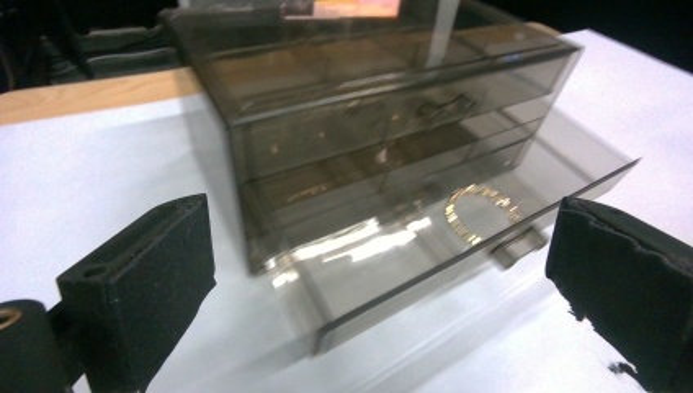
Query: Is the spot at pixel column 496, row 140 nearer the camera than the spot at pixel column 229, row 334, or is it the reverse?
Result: The spot at pixel column 229, row 334
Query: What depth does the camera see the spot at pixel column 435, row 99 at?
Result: About 18.5 cm
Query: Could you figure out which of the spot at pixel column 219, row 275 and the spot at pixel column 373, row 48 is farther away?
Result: The spot at pixel column 373, row 48
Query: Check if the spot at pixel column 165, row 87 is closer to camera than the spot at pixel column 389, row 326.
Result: Nope
